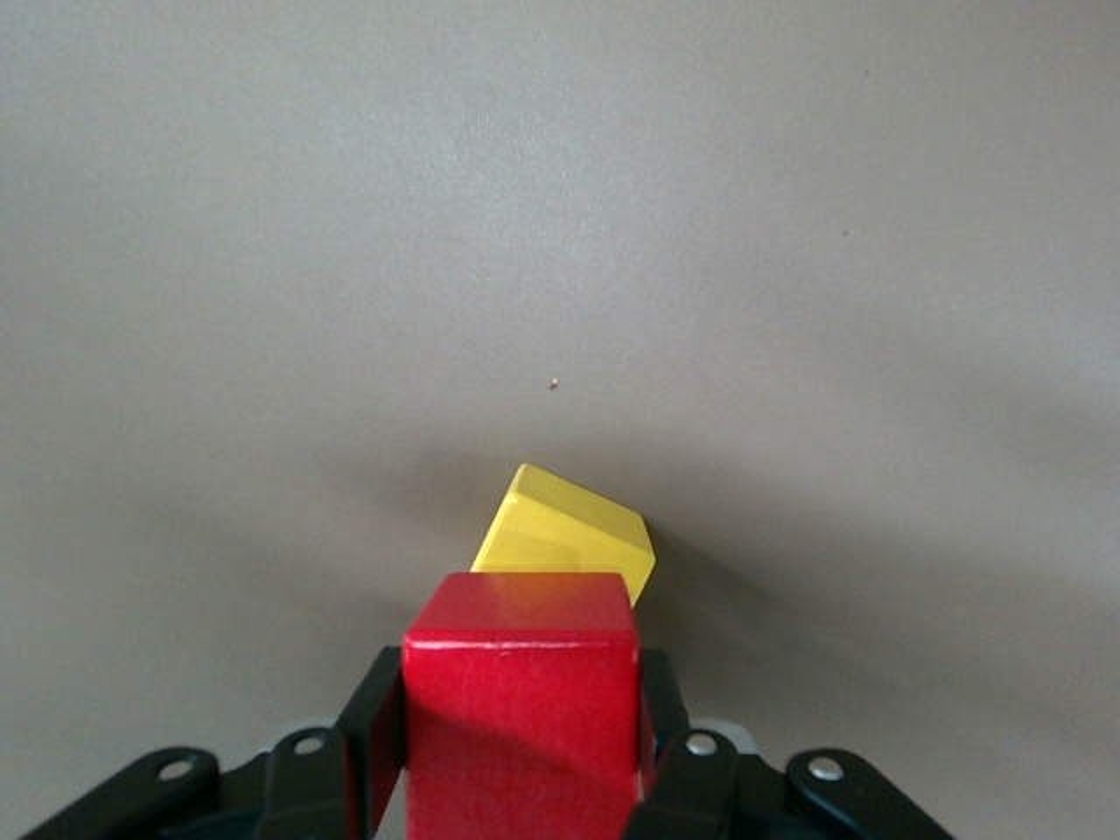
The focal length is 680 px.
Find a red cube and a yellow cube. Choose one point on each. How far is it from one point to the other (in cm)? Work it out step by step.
Red cube: pixel (520, 702), depth: about 13.6 cm
Yellow cube: pixel (564, 534), depth: about 20.4 cm
Offset across the image: about 2.5 cm
Depth offset = 20.4 - 13.6 = 6.8 cm
Total distance = sqrt(offset across the image^2 + depth offset^2) = sqrt(2.5^2 + 6.8^2) = 7.2 cm
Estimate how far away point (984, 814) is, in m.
0.269
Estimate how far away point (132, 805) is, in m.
0.097
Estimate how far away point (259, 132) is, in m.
0.234
